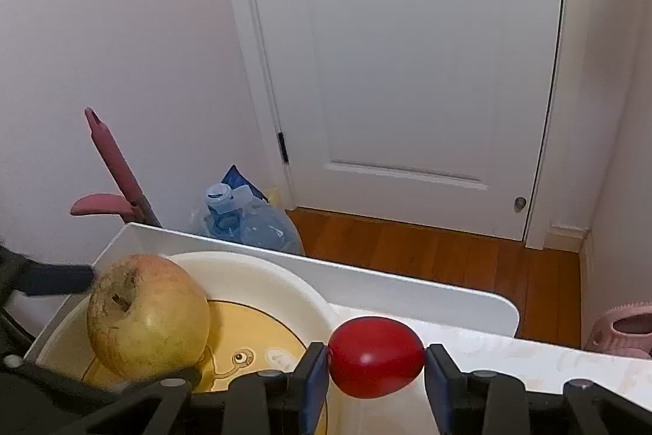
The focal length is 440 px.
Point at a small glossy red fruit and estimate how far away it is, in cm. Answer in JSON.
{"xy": [375, 356], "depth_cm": 12.9}
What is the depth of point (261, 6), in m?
1.01
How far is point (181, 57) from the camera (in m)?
0.89
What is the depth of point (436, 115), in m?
1.11
